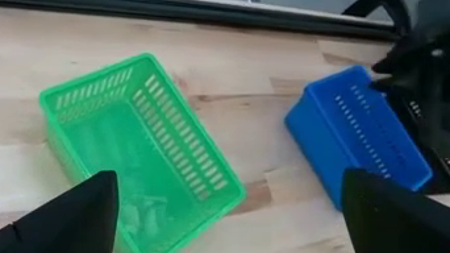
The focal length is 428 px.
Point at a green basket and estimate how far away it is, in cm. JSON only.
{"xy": [141, 155], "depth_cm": 39.2}
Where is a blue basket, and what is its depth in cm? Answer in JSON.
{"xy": [358, 130], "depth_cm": 52.7}
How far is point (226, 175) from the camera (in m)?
0.360
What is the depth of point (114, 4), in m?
0.440
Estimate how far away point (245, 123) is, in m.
0.472
